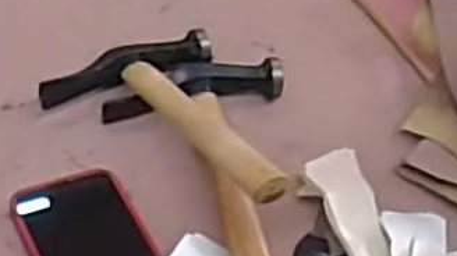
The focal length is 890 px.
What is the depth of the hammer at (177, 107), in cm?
63.3
